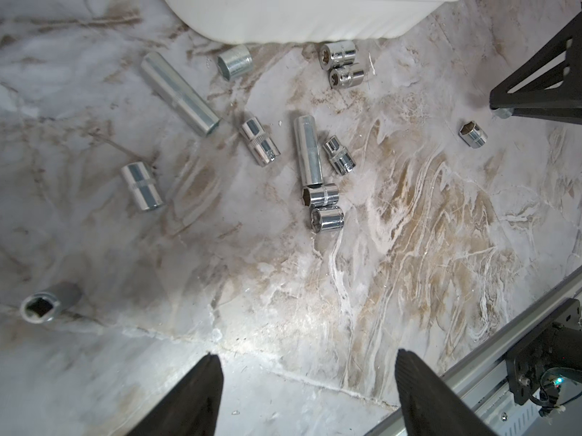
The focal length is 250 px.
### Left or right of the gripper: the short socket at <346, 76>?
Right for the short socket at <346, 76>.

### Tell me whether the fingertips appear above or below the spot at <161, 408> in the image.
In the image, the fingertips are above the spot at <161, 408>.

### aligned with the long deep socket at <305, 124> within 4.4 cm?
No

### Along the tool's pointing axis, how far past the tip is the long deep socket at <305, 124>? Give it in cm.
Approx. 13.0 cm.

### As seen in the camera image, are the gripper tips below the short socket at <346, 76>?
Yes.

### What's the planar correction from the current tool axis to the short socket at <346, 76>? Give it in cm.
It's 3.0 cm to the right and 10.0 cm up.

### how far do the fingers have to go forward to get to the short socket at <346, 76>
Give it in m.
That'd be 0.164 m.

